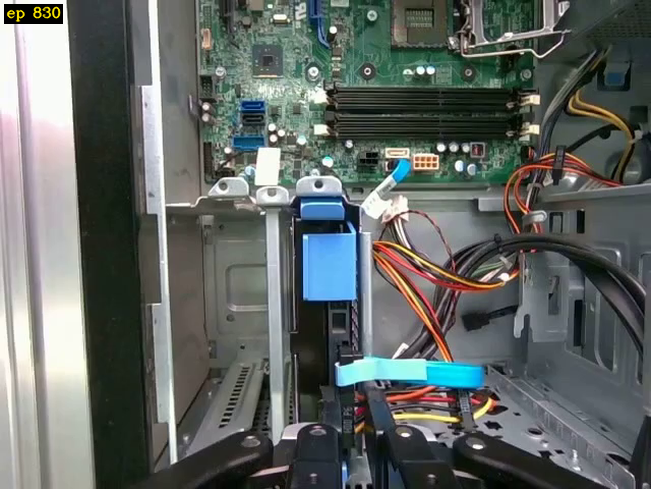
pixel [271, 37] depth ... 28.7 centimetres
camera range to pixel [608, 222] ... 23.0 centimetres
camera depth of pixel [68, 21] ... 13.0 centimetres
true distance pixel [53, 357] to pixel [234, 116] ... 23.3 centimetres
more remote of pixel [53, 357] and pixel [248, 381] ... Pixel [53, 357]
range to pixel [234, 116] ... 28.8 centimetres
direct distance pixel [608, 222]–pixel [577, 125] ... 12.3 centimetres
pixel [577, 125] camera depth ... 31.4 centimetres
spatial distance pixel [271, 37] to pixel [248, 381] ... 24.2 centimetres
